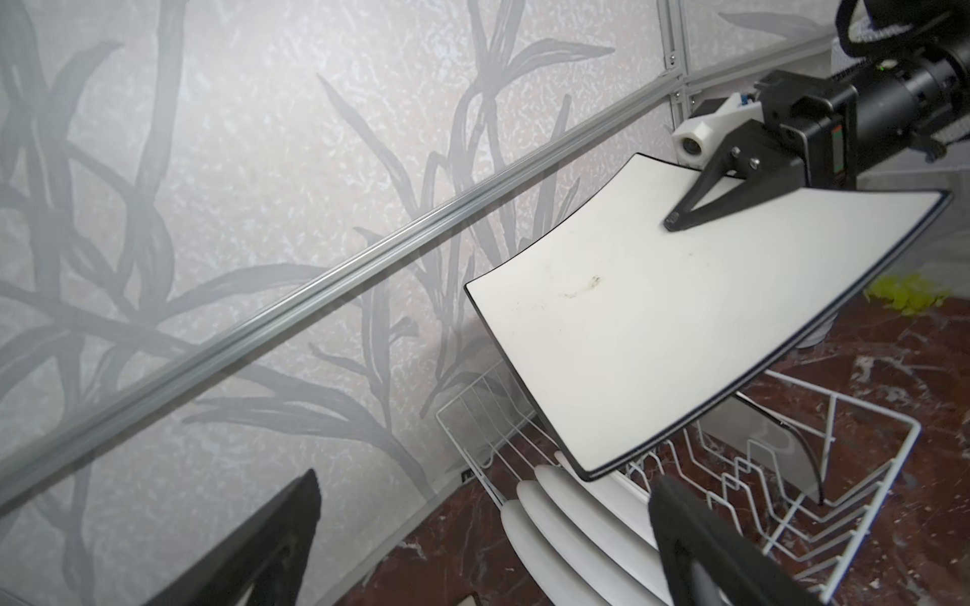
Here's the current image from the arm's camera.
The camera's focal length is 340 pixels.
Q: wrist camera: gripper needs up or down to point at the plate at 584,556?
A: Down.
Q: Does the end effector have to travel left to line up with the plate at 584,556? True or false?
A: False.
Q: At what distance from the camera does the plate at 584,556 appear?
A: ~26.6 cm.
